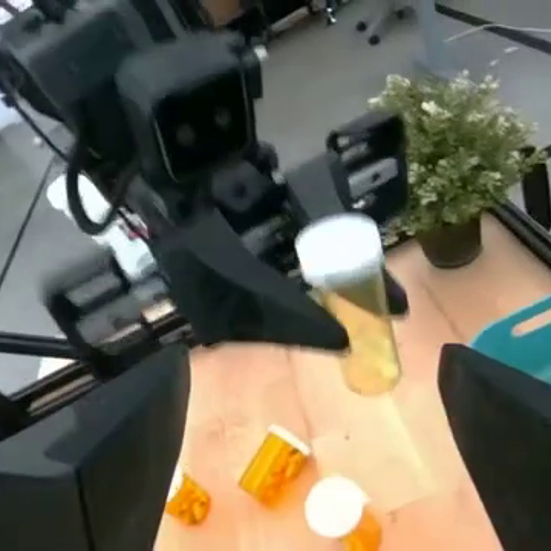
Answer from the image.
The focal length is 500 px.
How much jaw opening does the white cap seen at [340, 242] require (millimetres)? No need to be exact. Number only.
26
